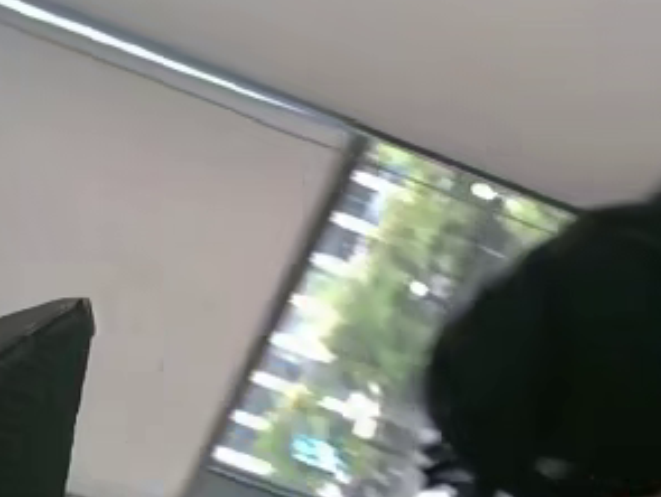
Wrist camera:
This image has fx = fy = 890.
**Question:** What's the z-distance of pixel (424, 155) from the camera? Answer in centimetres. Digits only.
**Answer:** 104.1

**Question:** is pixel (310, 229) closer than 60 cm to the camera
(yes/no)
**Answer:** No

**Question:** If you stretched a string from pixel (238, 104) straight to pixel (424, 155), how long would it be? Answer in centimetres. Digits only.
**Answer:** 22.6

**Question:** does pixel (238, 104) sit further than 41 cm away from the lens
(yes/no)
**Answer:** Yes

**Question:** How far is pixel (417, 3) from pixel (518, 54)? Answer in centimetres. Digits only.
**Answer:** 12.0

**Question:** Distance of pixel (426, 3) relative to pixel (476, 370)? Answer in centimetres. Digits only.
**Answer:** 35.8

